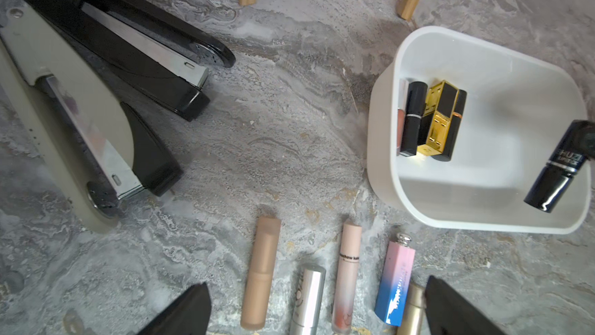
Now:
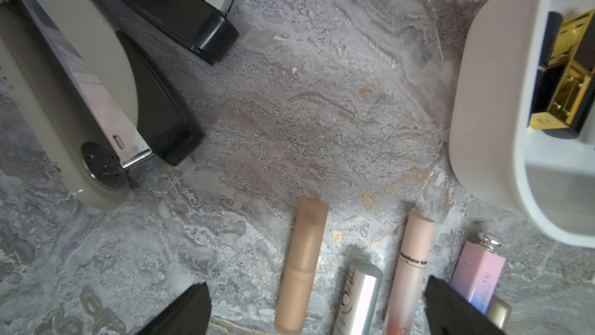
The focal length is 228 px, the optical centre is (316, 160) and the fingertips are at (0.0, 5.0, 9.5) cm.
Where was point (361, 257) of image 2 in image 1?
[310, 261]
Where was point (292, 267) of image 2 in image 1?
[254, 271]
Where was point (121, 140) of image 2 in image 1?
[118, 178]
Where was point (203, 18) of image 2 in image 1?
[184, 91]
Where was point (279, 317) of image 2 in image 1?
[244, 316]
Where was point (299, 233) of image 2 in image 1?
[259, 243]
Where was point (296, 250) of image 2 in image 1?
[257, 257]
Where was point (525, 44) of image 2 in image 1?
[389, 104]
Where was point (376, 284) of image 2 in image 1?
[321, 277]
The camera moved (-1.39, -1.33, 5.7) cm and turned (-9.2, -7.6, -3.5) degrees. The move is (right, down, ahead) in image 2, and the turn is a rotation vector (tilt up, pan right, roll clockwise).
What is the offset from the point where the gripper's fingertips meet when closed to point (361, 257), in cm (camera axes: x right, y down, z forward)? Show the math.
Match in image 1: (310, 261)
Lens distortion: small
With the camera's turn undone = (310, 261) rotated by (9.2, 7.6, 3.5) degrees = (335, 220)
Shift in y = 220 - 257 = -37 px
Pixels from centre = 220 - 160 = 60 px
Depth = (focal length · move down - pixels from centre · move ahead) / shift = (228 · (-1.33) - 60 · 5.7) / (-37) = (-303.24 - 342) / (-37) = -645.24 / (-37) = 17.4 cm
Right of the camera ≈ 3.4 cm
Down from the camera ≈ 6.8 cm
Offset = (right, down, depth) - fingertips = (3.4, 6.8, 17.4) - (0.0, 5.0, 9.5) = (3.4, 1.8, 7.9) cm
Between the fingers? no
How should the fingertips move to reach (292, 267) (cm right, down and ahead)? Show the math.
Match in image 1: (254, 271)
Lens distortion: small
With the camera's turn undone = (254, 271) rotated by (9.2, 7.6, 3.5) degrees = (283, 224)
Shift in y = 224 - 267 = -43 px
Pixels from centre = 224 - 160 = 64 px
Depth = (focal length · move down - pixels from centre · move ahead) / shift = (228 · (-1.33) - 64 · 5.7) / (-43) = (-303.24 - 364.8) / (-43) = -668.04 / (-43) = 15.5 cm
Right of the camera ≈ -1.6 cm
Down from the camera ≈ 6.7 cm
Offset = (right, down, depth) - fingertips = (-1.6, 6.7, 15.5) - (0.0, 5.0, 9.5) = (-1.6, 1.7, 6.0) cm
Between the fingers? no
